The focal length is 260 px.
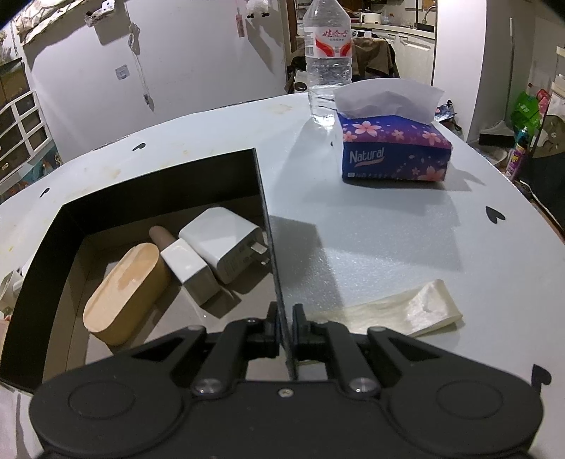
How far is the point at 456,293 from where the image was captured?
16.5 centimetres

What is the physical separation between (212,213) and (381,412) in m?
0.18

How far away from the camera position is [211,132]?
0.39 meters

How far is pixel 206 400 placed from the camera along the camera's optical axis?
0.160 ft

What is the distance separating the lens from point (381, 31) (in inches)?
61.98

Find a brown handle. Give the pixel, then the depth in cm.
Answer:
[162, 236], 19.5 cm

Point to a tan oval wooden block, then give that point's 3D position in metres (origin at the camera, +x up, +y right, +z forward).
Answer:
(123, 286), at (-0.031, -0.121, 0.165)

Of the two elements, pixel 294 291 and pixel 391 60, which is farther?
pixel 391 60

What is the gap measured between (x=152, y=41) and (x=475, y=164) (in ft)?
3.60

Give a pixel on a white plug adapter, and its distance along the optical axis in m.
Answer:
[219,243], 0.179 m

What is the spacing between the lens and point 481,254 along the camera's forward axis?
185 mm

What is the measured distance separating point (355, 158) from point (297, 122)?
7.21 inches

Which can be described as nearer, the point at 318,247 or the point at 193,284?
the point at 193,284

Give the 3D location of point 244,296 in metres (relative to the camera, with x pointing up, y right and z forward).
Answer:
(-0.036, -0.031, 0.182)

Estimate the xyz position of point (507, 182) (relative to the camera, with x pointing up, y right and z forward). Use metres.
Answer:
(0.082, 0.289, 0.250)

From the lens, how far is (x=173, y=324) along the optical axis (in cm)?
17.0

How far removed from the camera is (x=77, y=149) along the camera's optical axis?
2.872 ft

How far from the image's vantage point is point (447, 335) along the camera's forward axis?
14.6 cm

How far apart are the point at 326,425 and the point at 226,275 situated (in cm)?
14.8

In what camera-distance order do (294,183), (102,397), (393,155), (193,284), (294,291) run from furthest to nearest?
(294,183)
(393,155)
(294,291)
(193,284)
(102,397)
